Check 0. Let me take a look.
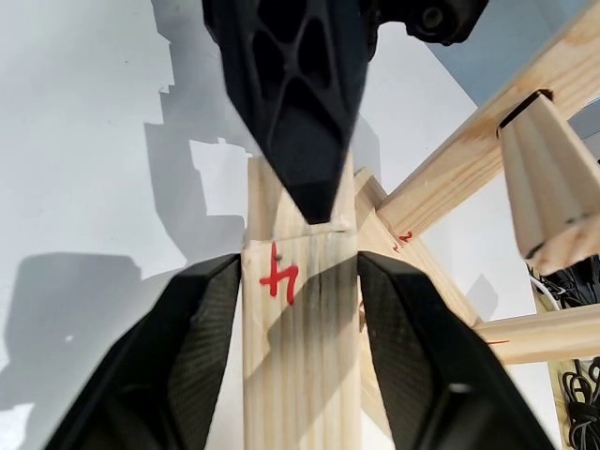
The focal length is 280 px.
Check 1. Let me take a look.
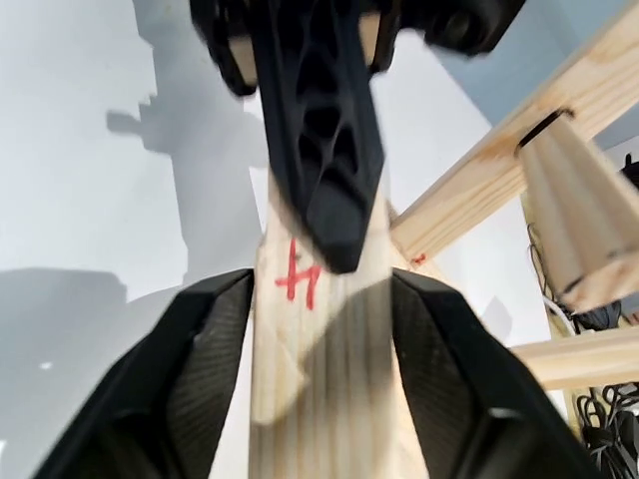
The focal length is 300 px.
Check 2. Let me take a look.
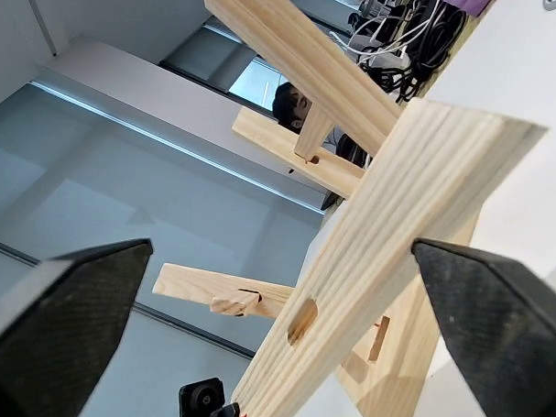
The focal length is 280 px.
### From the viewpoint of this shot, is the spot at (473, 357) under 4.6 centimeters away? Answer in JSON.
{"answer": false}

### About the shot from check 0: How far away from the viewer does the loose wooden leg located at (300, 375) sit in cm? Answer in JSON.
{"answer_cm": 9.0}

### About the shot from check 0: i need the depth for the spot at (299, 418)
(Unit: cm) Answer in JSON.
{"answer_cm": 9.2}

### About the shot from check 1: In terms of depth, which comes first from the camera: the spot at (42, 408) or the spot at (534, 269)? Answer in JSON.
{"answer": "spot at (42, 408)"}

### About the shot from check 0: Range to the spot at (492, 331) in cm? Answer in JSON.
{"answer_cm": 23.9}

